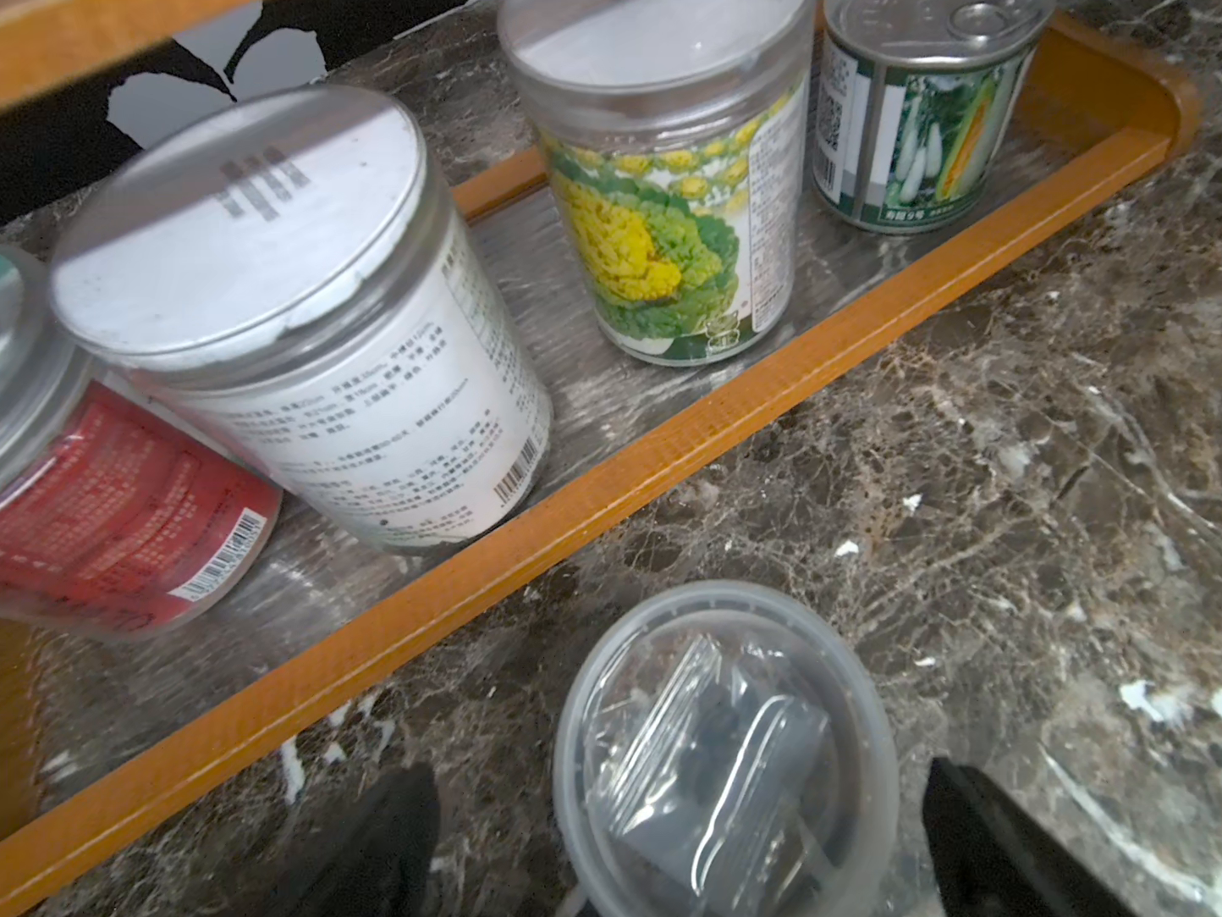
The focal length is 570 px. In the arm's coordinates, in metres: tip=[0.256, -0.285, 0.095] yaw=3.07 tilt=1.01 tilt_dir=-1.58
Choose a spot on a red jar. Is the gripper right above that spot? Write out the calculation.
Red jar: at (67, 516)
Going straight down, the gripper lands at: (693, 797)
Offset right in the image ≈ -0.162 m
Offset up in the image ≈ 0.060 m
Image right, in the arm's axes = (cos(yaw), sin(yaw)) = (cos(3.07), sin(3.07)) = (-0.997, 0.072)
Image up, in the arm's axes = (-sin(yaw), cos(yaw)) = (-0.072, -0.997)
Move = offset right × image right + offset up × image up = -0.162 × (-0.997, 0.072) + 0.060 × (-0.072, -0.997) = (0.157, -0.071) m
Goal = tip + move = (0.256, -0.285) + (0.157, -0.071) = (0.413, -0.356) m
Length of the move = √(0.157² + (-0.071)²) = 0.172 m
Lined up (within 0.02 m)? 0.172 ≥ 0.02, so no
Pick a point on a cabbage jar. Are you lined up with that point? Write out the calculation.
Cabbage jar: at (659, 69)
Going straight down, the gripper lands at: (693, 797)
Offset right in the image ≈ -0.002 m
Offset up in the image ≈ 0.135 m
Image right, in the arm's axes = (cos(yaw), sin(yaw)) = (cos(3.07), sin(3.07)) = (-0.997, 0.072)
Image up, in the arm's axes = (-sin(yaw), cos(yaw)) = (-0.072, -0.997)
Move = offset right × image right + offset up × image up = -0.002 × (-0.997, 0.072) + 0.135 × (-0.072, -0.997) = (-0.008, -0.135) m
Goal = tip + move = (0.256, -0.285) + (-0.008, -0.135) = (0.248, -0.420) m
Length of the move = √((-0.008)² + (-0.135)²) = 0.135 m
Lined up (within 0.02 m)? 0.135 ≥ 0.02, so no
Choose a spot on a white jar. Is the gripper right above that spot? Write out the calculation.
White jar: at (270, 273)
Going straight down, the gripper lands at: (693, 797)
Offset right in the image ≈ -0.079 m
Offset up in the image ≈ 0.084 m
Image right, in the arm's axes = (cos(yaw), sin(yaw)) = (cos(3.07), sin(3.07)) = (-0.997, 0.072)
Image up, in the arm's axes = (-sin(yaw), cos(yaw)) = (-0.072, -0.997)
Move = offset right × image right + offset up × image up = -0.079 × (-0.997, 0.072) + 0.084 × (-0.072, -0.997) = (0.073, -0.089) m
Goal = tip + move = (0.256, -0.285) + (0.073, -0.089) = (0.329, -0.374) m
Length of the move = √(0.073² + (-0.089)²) = 0.115 m
Lined up (within 0.02 m)? 0.115 ≥ 0.02, so no
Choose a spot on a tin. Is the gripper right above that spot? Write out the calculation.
Tin: at (930, 41)
Going straight down, the gripper lands at: (693, 797)
Offset right in the image ≈ 0.083 m
Offset up in the image ≈ 0.202 m
Image right, in the arm's axes = (cos(yaw), sin(yaw)) = (cos(3.07), sin(3.07)) = (-0.997, 0.072)
Image up, in the arm's axes = (-sin(yaw), cos(yaw)) = (-0.072, -0.997)
Move = offset right × image right + offset up × image up = 0.083 × (-0.997, 0.072) + 0.202 × (-0.072, -0.997) = (-0.097, -0.195) m
Goal = tip + move = (0.256, -0.285) + (-0.097, -0.195) = (0.159, -0.480) m
Length of the move = √((-0.097)² + (-0.195)²) = 0.218 m
Lined up (within 0.02 m)? 0.218 ≥ 0.02, so no
